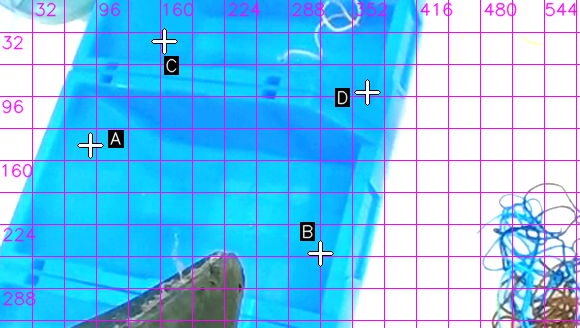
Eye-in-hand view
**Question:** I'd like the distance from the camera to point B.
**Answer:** 52.1cm

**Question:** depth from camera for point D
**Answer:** 55.5cm

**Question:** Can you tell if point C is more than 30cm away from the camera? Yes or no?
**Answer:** Yes

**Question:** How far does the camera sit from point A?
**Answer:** 54.7cm

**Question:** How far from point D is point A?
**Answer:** 22.2cm

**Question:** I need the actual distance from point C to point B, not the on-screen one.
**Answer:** 23.8cm

